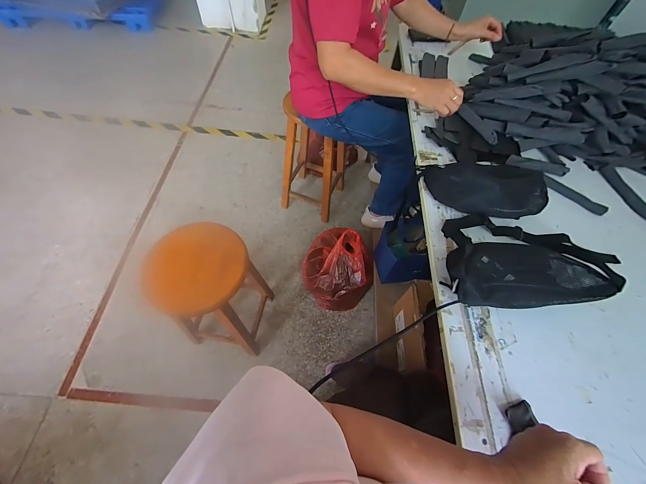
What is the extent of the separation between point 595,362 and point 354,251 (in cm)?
75.8

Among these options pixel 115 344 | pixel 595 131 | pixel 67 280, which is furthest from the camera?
pixel 67 280

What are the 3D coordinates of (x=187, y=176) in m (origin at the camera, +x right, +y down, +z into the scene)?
(-0.818, -0.394, 1.674)

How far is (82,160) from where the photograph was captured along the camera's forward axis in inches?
67.83

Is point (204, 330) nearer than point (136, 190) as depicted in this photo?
Yes

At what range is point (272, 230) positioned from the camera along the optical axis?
1487 mm

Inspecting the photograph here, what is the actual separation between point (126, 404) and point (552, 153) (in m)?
1.659

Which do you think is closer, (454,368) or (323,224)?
(454,368)

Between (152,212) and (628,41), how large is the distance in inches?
73.71

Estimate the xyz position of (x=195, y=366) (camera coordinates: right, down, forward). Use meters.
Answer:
(-0.538, 0.528, 1.170)

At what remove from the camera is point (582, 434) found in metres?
0.438

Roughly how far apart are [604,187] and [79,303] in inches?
78.27

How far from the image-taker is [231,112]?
2051mm

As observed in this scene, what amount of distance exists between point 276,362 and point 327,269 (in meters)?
0.447

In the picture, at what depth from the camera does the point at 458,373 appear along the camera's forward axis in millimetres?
471

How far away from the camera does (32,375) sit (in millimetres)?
1105

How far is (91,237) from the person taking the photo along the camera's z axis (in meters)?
1.466

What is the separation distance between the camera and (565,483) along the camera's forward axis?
25.6cm

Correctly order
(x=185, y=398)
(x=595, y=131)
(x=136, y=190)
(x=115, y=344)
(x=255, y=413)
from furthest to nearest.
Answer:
(x=136, y=190), (x=115, y=344), (x=185, y=398), (x=595, y=131), (x=255, y=413)

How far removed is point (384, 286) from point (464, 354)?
67.2 cm

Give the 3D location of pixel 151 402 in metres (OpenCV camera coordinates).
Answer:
(-0.659, 0.617, 1.064)

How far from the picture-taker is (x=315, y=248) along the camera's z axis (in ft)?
4.206

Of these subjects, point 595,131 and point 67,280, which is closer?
point 595,131
